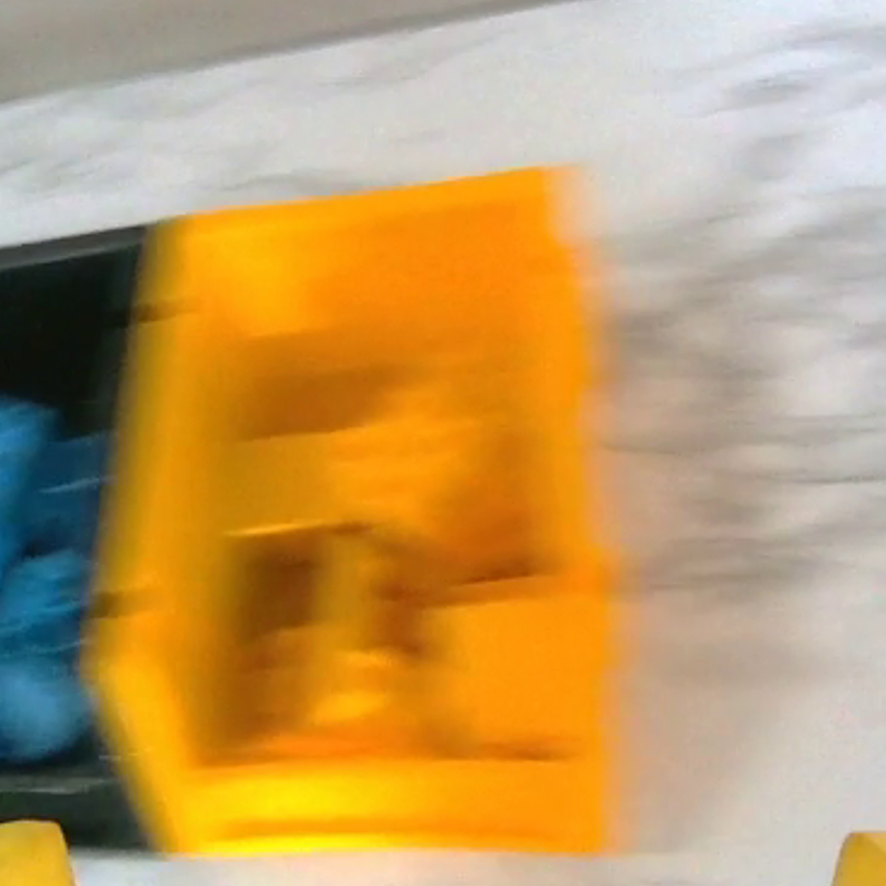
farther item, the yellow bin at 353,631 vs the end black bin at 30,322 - the end black bin
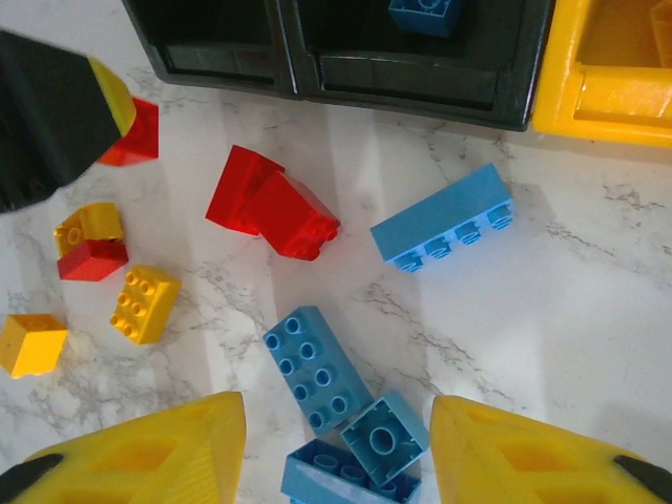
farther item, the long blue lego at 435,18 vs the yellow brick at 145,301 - the yellow brick
